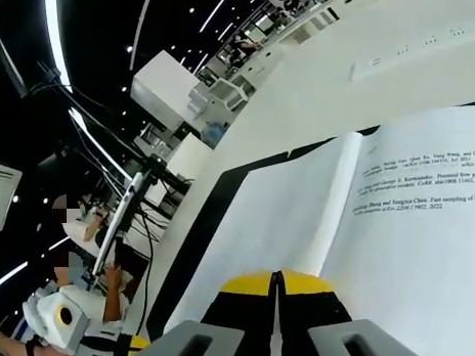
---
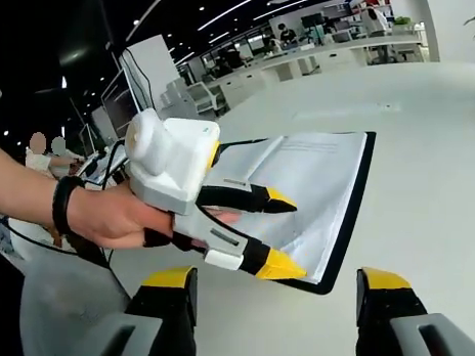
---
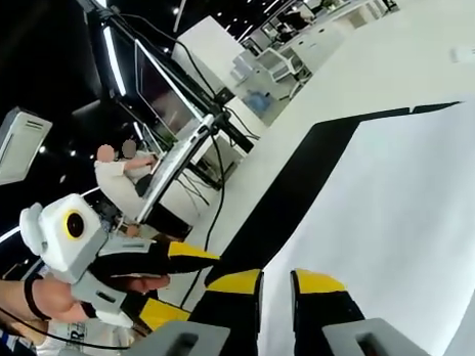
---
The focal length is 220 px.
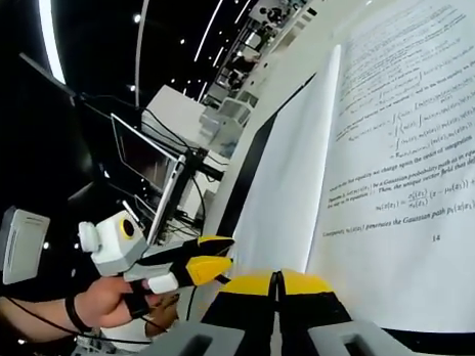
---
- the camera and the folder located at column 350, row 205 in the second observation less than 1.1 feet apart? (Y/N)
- Y
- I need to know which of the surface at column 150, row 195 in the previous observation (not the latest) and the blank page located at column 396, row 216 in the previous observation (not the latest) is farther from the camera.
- For the surface at column 150, row 195 in the previous observation (not the latest) versus the blank page located at column 396, row 216 in the previous observation (not the latest), the deeper object is the surface at column 150, row 195 in the previous observation (not the latest).
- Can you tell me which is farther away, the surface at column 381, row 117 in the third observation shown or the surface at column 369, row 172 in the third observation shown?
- Depth comparison of the surface at column 381, row 117 in the third observation shown and the surface at column 369, row 172 in the third observation shown: the farther is the surface at column 381, row 117 in the third observation shown.
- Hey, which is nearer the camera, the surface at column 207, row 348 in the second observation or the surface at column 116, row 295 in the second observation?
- Comparing the surface at column 207, row 348 in the second observation and the surface at column 116, row 295 in the second observation, the smaller distance from the camera belongs to the surface at column 207, row 348 in the second observation.
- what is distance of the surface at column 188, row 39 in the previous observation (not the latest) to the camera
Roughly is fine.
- The distance from the camera to the surface at column 188, row 39 in the previous observation (not the latest) is 12 feet.
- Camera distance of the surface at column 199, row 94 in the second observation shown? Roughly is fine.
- The distance between the lens and the surface at column 199, row 94 in the second observation shown is 11 feet.
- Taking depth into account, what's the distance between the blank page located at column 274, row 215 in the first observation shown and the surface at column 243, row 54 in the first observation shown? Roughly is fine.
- A string stretched from the blank page located at column 274, row 215 in the first observation shown to the surface at column 243, row 54 in the first observation shown would measure 16 feet.
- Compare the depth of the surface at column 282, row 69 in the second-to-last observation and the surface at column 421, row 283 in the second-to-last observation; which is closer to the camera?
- The nearer to the camera, of the surface at column 282, row 69 in the second-to-last observation and the surface at column 421, row 283 in the second-to-last observation, is the surface at column 421, row 283 in the second-to-last observation.
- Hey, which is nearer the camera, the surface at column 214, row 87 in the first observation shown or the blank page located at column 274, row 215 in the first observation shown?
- In the depth comparison of the surface at column 214, row 87 in the first observation shown and the blank page located at column 274, row 215 in the first observation shown, the closer one is the blank page located at column 274, row 215 in the first observation shown.
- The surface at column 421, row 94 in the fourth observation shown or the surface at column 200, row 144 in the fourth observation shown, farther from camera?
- Between the surface at column 421, row 94 in the fourth observation shown and the surface at column 200, row 144 in the fourth observation shown, the greater distance from the camera belongs to the surface at column 200, row 144 in the fourth observation shown.
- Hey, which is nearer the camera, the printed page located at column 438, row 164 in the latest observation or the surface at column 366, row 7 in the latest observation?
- The printed page located at column 438, row 164 in the latest observation and the surface at column 366, row 7 in the latest observation differ in depth, and the closer of them is the printed page located at column 438, row 164 in the latest observation.
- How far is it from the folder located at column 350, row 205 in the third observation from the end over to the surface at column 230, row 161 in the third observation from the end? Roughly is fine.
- The straight-line distance between the folder located at column 350, row 205 in the third observation from the end and the surface at column 230, row 161 in the third observation from the end is 1 foot.
